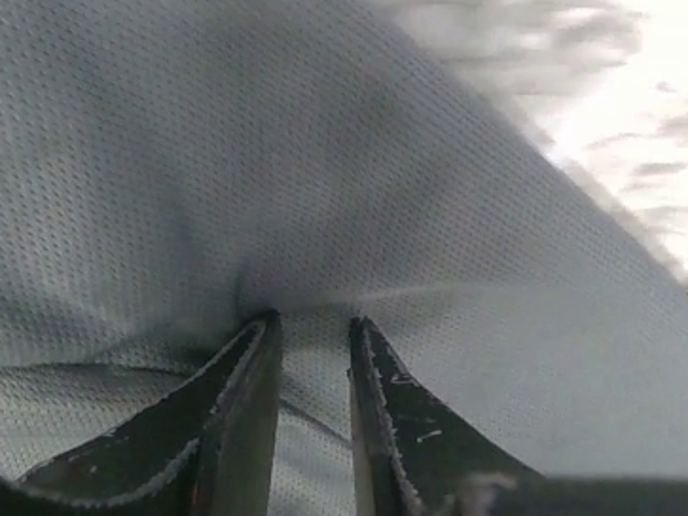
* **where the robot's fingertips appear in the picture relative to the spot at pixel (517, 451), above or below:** above
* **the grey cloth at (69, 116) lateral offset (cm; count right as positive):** -4
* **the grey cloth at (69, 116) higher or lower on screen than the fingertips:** higher
